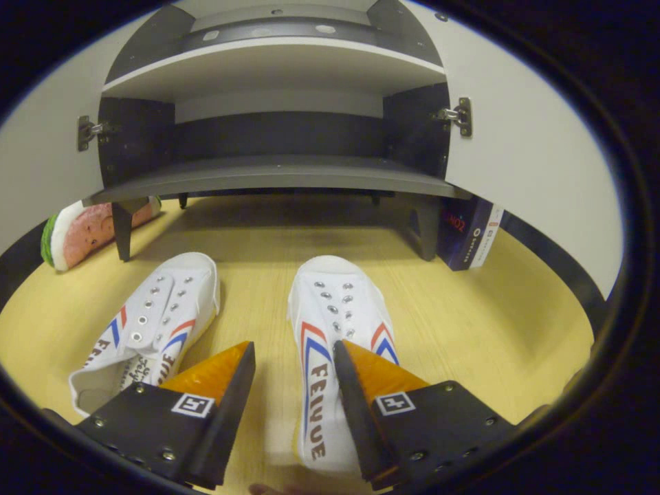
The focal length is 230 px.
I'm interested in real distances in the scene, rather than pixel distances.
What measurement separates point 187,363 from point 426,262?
32.8 centimetres

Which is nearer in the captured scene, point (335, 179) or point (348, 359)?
point (348, 359)

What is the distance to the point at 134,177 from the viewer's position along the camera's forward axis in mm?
229

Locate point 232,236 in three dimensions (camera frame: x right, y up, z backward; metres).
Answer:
(-0.152, 0.020, -0.319)

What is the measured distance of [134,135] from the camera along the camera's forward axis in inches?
8.33

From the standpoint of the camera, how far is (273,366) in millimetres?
148

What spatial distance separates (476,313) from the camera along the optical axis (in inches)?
8.68

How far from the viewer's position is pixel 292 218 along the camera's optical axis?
1.296ft

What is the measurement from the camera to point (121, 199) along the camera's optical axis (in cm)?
16.7

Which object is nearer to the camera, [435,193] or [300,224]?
[435,193]

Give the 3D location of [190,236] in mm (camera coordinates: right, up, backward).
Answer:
(-227, 23, -309)

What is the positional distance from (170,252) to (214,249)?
2.83 inches

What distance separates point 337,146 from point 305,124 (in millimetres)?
89

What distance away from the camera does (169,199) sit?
18.21 inches

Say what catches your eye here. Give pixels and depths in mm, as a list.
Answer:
- floor [458, 324]: 205 mm

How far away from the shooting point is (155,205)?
345 mm

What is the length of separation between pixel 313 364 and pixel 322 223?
11.66 inches

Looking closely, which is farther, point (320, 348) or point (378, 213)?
point (378, 213)
